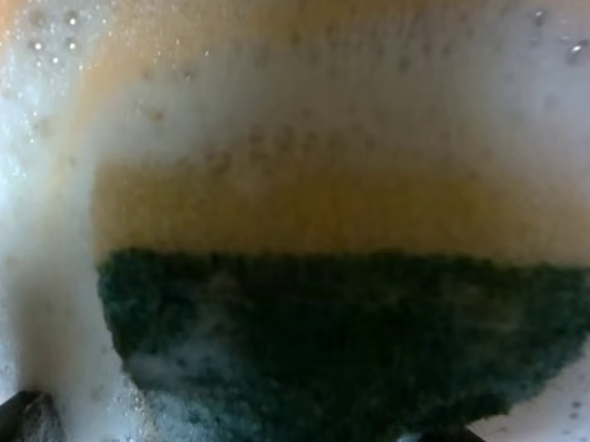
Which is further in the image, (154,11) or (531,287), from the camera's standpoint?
(531,287)

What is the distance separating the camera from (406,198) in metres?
0.07

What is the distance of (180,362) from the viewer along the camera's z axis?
75mm

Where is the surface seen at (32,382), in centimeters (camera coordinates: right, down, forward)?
(-4.5, 2.8, 7.8)

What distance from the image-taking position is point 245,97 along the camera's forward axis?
0.205 ft

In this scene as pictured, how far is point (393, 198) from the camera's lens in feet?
0.23

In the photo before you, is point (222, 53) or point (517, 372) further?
point (517, 372)

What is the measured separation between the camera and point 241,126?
6.4 cm

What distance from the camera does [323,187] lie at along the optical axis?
68 mm

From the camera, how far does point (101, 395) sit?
79 millimetres

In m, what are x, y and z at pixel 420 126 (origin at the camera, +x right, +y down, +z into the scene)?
(0.016, -0.012, 0.066)

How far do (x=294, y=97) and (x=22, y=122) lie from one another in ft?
0.12

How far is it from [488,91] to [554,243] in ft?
0.08

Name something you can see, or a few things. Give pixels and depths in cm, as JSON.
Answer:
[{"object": "dark green sponge", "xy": [344, 350], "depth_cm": 7.5}]

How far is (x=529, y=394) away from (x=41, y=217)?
3.18 inches

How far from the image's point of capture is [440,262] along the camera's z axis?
7.4 cm
